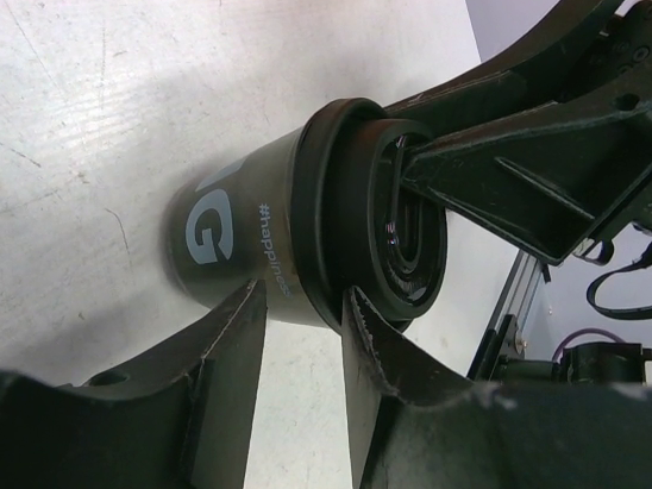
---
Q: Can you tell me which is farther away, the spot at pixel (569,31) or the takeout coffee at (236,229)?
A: It would be the spot at pixel (569,31).
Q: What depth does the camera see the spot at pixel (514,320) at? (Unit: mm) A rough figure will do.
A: The camera is 593 millimetres from the spot at pixel (514,320).
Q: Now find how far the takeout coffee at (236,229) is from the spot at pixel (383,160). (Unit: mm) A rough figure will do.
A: approx 56 millimetres
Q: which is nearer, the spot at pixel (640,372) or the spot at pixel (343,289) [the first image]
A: Looks like the spot at pixel (343,289).
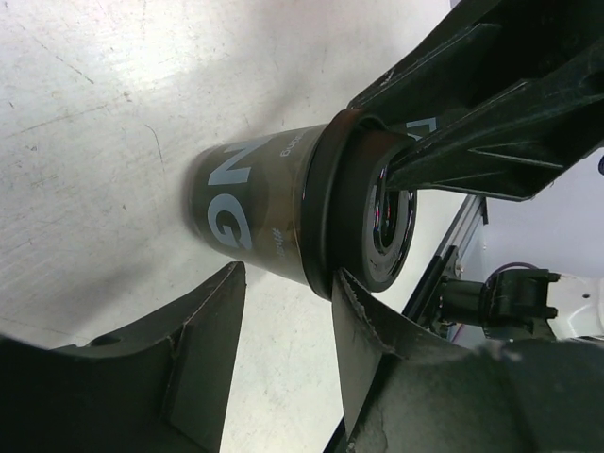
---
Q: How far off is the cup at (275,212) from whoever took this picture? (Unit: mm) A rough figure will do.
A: Its depth is about 153 millimetres.
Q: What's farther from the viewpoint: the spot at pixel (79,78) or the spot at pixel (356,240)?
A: Looks like the spot at pixel (79,78).
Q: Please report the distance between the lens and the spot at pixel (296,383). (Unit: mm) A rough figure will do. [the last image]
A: About 292 millimetres from the camera.
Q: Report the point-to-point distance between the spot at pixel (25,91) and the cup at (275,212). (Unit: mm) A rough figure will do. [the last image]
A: I get 111 millimetres.
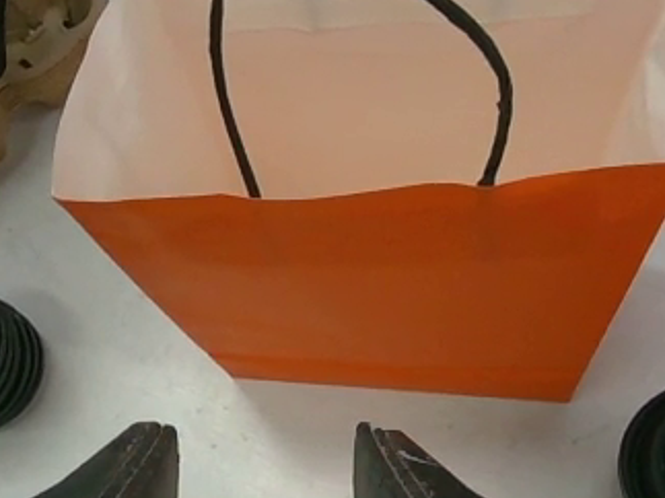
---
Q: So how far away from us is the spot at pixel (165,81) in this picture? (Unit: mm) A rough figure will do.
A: It's 342 millimetres away.
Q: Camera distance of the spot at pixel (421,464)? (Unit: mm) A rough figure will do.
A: It's roughly 112 millimetres from the lens.
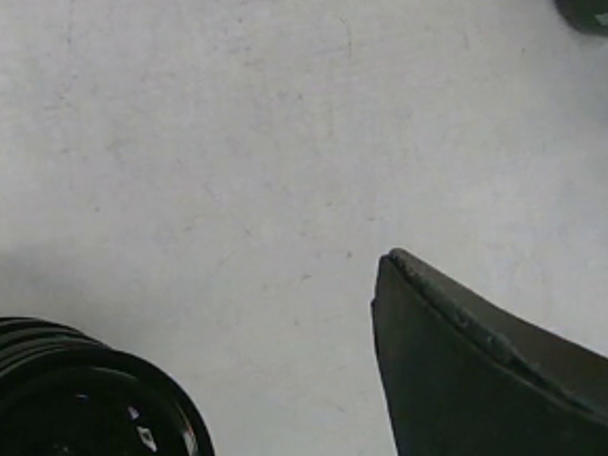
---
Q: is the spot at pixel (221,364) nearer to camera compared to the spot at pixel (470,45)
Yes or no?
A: Yes.
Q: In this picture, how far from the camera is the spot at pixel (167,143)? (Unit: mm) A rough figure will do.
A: About 339 millimetres.
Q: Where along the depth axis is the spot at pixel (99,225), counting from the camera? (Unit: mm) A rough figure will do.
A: About 325 millimetres from the camera.
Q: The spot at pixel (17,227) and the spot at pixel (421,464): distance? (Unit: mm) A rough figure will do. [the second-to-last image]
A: They're about 535 millimetres apart.
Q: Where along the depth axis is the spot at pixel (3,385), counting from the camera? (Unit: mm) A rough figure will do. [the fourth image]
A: The spot at pixel (3,385) sits about 224 millimetres away.
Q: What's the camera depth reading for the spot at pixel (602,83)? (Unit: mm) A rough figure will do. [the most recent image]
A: 462 millimetres, roughly.
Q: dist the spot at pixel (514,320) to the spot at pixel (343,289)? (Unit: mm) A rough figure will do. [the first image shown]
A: The distance is about 511 millimetres.
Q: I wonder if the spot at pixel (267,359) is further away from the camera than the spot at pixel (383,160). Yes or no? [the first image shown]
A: Yes.
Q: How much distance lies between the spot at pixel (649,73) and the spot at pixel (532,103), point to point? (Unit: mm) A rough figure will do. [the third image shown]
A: About 88 millimetres apart.
